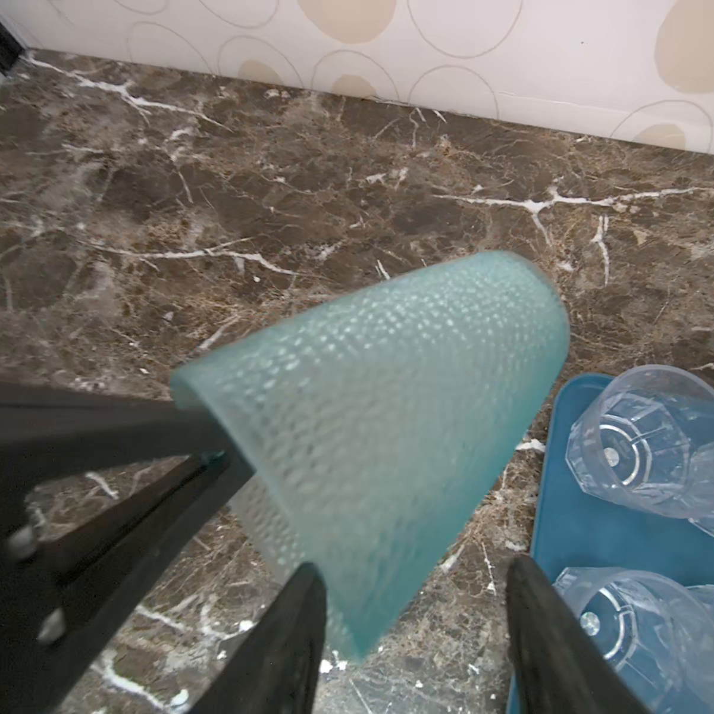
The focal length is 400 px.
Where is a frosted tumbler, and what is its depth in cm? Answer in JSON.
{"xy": [657, 412], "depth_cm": 28.4}
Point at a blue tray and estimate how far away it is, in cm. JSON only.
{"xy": [586, 531], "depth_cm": 30.3}
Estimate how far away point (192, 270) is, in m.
0.379
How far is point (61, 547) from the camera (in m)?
0.107
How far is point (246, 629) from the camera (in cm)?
29.1
